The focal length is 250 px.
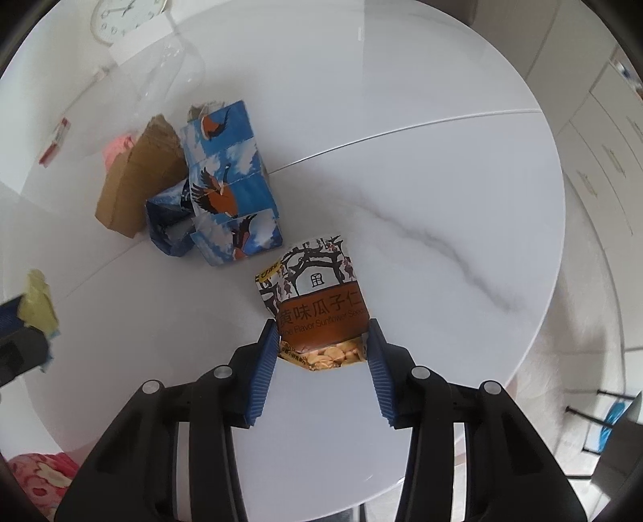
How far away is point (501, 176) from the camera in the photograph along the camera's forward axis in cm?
16.4

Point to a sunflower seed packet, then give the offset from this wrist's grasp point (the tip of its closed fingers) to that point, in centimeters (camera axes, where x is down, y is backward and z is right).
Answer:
(318,293), offset (-2.1, 0.0, -0.3)

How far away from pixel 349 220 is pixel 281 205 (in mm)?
48

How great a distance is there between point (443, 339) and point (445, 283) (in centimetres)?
3.6

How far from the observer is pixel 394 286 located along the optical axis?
149 mm

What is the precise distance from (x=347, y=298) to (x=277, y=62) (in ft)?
0.960

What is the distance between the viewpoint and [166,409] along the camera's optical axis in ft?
0.201

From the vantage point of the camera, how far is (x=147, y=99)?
246mm

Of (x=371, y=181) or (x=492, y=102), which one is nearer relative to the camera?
(x=371, y=181)

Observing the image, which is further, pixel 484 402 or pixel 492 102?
pixel 492 102

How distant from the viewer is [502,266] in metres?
0.145

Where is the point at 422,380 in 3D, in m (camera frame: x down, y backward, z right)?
(0.040, -0.074, 0.035)

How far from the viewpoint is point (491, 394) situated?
0.065 m

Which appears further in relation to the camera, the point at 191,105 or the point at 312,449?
the point at 191,105

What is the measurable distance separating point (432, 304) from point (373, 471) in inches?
4.70

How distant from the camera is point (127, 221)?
0.143 meters

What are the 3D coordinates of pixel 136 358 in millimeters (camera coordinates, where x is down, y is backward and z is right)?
(76, -148, -149)

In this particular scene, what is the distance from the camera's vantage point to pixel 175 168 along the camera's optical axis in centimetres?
15.4
